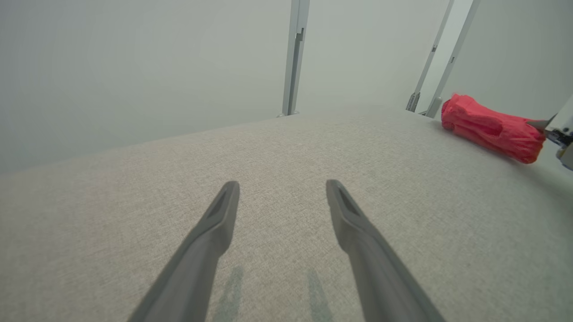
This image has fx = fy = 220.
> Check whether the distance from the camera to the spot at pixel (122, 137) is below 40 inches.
Yes.
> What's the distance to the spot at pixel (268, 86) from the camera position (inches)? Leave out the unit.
26.9
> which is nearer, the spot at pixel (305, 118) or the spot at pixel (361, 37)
spot at pixel (305, 118)
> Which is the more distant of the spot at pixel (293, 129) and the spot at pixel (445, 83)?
spot at pixel (445, 83)
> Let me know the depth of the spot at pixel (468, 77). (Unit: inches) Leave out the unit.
42.1
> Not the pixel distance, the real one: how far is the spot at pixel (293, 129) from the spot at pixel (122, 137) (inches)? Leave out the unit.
16.9
